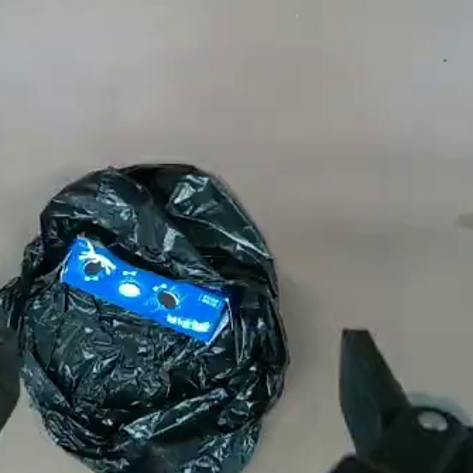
[request] Centring the glossy black thin plastic bag at pixel 160,410 horizontally in the frame: does it need to travel right or left? Return JSON.
[reply] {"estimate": "right"}
[request] Toward the blue packet at pixel 188,308, does the glossy black thin plastic bag at pixel 160,410 need to move up or down in the image? Return JSON.
[reply] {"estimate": "up"}
